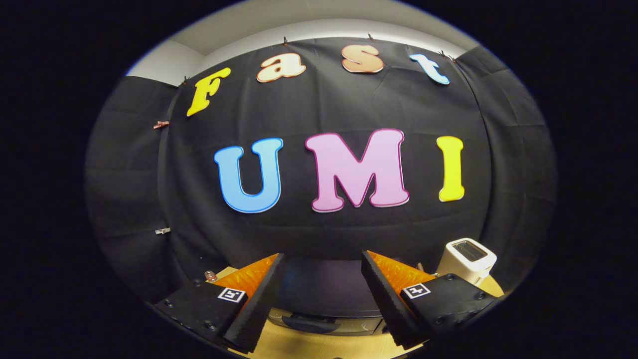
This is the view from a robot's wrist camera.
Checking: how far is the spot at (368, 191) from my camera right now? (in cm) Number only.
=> 55.2
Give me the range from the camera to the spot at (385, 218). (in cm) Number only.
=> 55.5
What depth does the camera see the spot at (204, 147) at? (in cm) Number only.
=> 57.8
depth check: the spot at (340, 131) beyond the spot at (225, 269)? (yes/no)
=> no
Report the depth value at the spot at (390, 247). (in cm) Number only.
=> 55.9
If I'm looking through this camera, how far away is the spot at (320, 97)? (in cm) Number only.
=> 52.7
